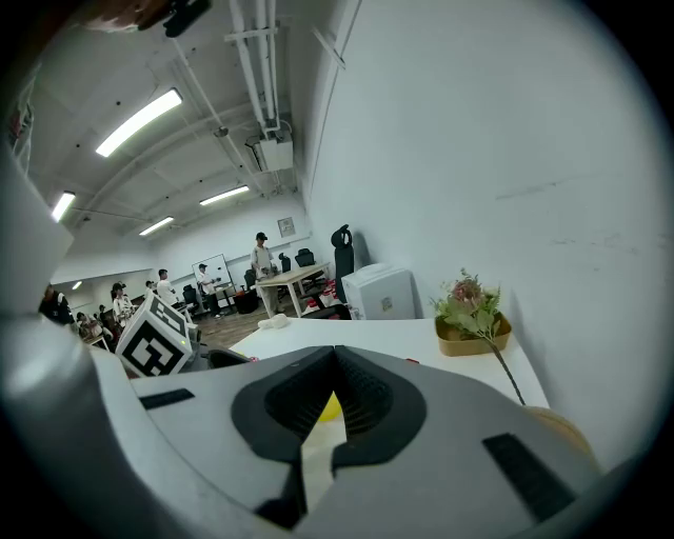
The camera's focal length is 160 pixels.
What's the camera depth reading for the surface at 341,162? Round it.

4 ft

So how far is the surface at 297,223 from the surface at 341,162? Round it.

13 ft

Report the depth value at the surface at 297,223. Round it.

16 ft

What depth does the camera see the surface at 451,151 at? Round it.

1 ft

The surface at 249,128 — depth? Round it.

6 ft

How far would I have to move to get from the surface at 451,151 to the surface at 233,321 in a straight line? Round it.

14 ft

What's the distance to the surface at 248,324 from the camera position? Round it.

9 ft

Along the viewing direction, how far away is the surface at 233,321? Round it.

11 ft

